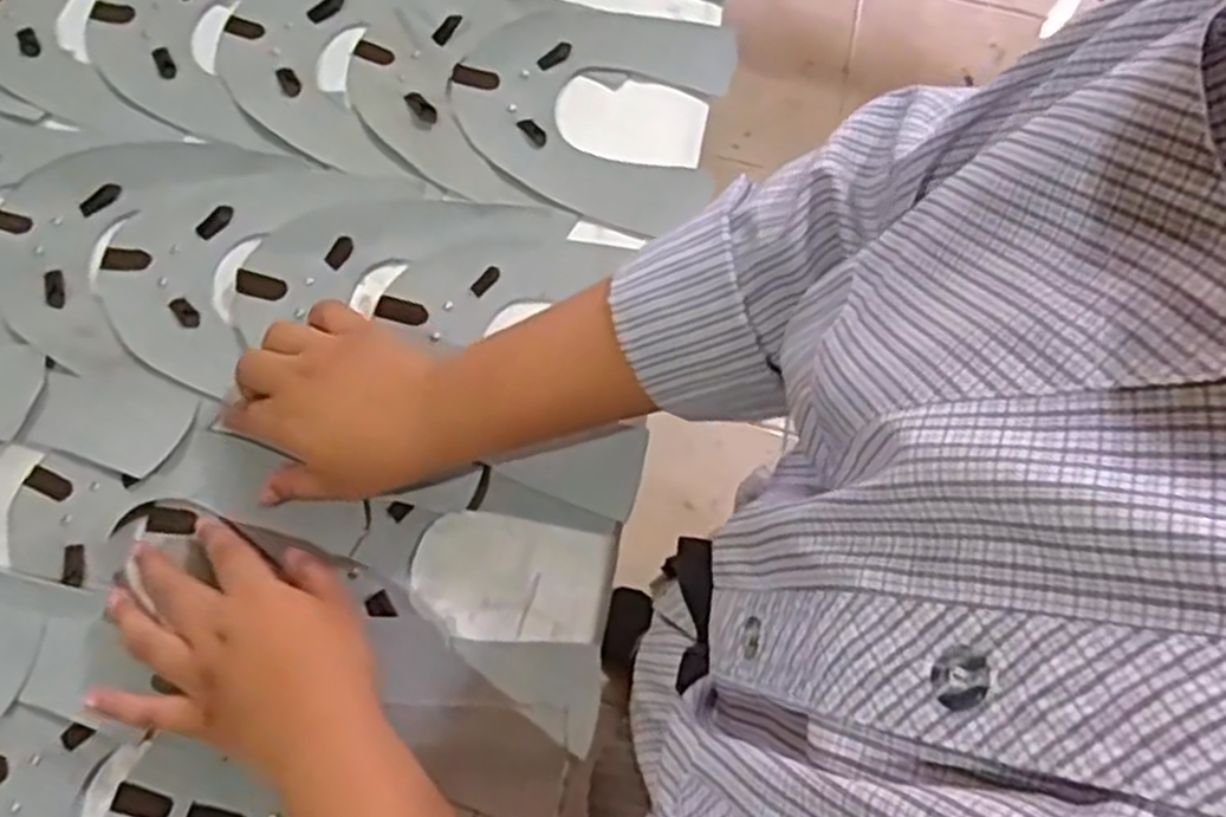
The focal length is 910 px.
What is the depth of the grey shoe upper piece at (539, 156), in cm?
55.2
